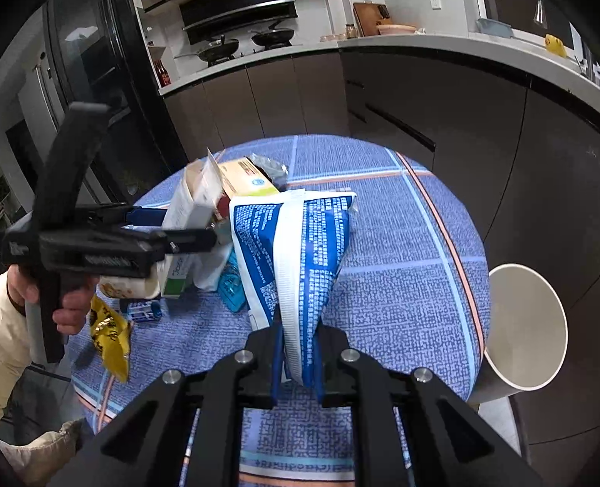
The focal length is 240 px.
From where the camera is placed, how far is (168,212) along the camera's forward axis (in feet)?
0.645

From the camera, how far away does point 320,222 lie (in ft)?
0.398

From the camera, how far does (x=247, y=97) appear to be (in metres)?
1.361

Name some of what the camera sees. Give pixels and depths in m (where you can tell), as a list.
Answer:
- teal packet (232, 283): 0.199 m
- white round bin (528, 330)
- small blue wrapper (143, 312): 0.186 m
- white pouch (128, 289): 0.190 m
- round blue table (393, 287): 0.184 m
- yellow wrapper (110, 333): 0.159 m

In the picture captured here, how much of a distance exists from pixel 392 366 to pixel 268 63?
167.1 centimetres

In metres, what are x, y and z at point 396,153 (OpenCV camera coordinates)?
(0.153, -0.144, 0.337)

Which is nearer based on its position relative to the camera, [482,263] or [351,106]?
[482,263]

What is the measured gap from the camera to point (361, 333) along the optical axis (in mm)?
163

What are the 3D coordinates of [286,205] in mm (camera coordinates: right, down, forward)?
(-8, -22, 135)

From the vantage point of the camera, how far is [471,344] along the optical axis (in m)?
0.132

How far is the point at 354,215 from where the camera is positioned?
25.4cm

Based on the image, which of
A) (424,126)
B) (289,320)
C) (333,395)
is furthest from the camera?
(424,126)

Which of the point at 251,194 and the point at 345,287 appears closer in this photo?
the point at 345,287

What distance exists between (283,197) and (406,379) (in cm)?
12.1

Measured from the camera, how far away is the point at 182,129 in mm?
1437

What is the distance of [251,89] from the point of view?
4.346ft

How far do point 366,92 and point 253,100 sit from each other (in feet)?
2.453

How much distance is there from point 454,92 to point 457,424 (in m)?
0.769
